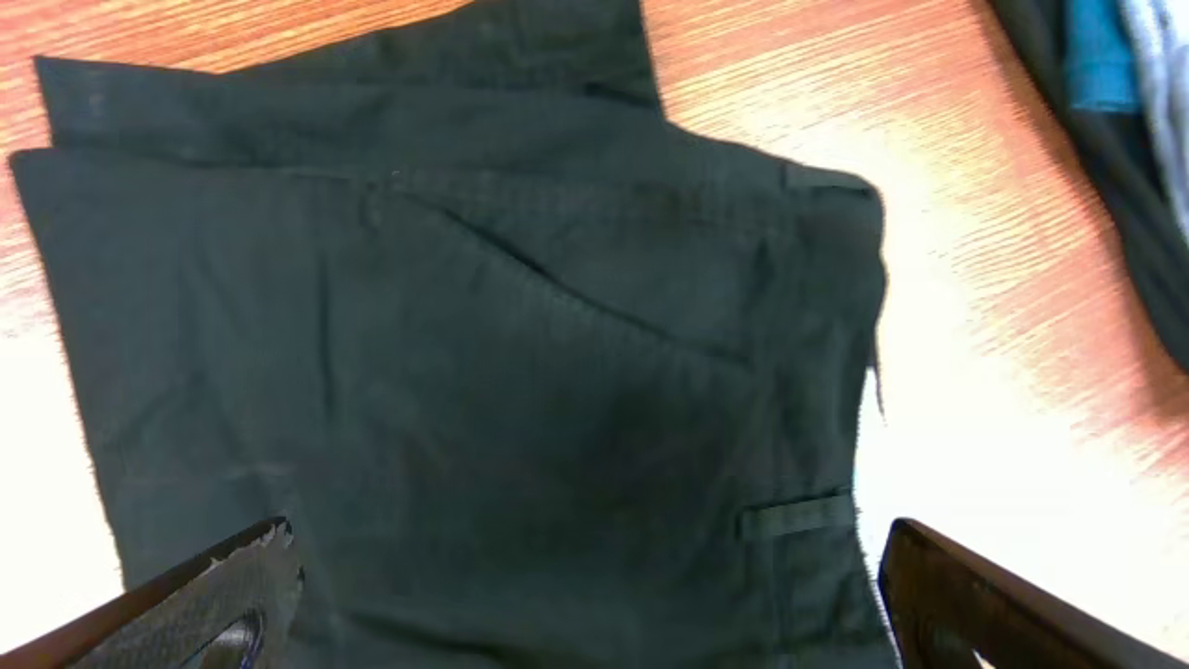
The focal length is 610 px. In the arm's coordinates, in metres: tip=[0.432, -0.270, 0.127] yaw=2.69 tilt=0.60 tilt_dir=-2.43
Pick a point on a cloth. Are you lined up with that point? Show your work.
Cloth: pixel (1100, 62)
Spot straight below the gripper: (496, 456)
Offset right in the picture ≈ 0.284 m
Offset up in the picture ≈ 0.187 m
Picture right, in the arm's axes = (cos(yaw), sin(yaw)) = (cos(2.69), sin(2.69)) = (-0.900, 0.436)
Picture up, in the arm's axes = (-sin(yaw), cos(yaw)) = (-0.436, -0.900)
Move = offset right × picture right + offset up × picture up = 0.284 × (-0.900, 0.436) + 0.187 × (-0.436, -0.900) = (-0.337, -0.044) m
Goal = tip + move = (0.432, -0.270) + (-0.337, -0.044) = (0.095, -0.314) m
Length of the move = √((-0.337)² + (-0.044)²) = 0.340 m
Lined up (within 0.02 m)? 0.340 ≥ 0.02, so no
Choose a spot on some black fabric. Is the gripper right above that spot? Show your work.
Black fabric: pixel (469, 313)
Spot straight below the gripper: (496, 456)
Offset right in the picture ≈ -0.011 m
Offset up in the picture ≈ 0.053 m
Picture right, in the arm's axes = (cos(yaw), sin(yaw)) = (cos(2.69), sin(2.69)) = (-0.900, 0.436)
Picture up, in the arm's axes = (-sin(yaw), cos(yaw)) = (-0.436, -0.900)
Move = offset right × picture right + offset up × picture up = -0.011 × (-0.900, 0.436) + 0.053 × (-0.436, -0.900) = (-0.013, -0.052) m
Goal = tip + move = (0.432, -0.270) + (-0.013, -0.052) = (0.419, -0.322) m
Length of the move = √((-0.013)² + (-0.052)²) = 0.054 m
Lined up (within 0.02 m)? 0.054 ≥ 0.02, so no
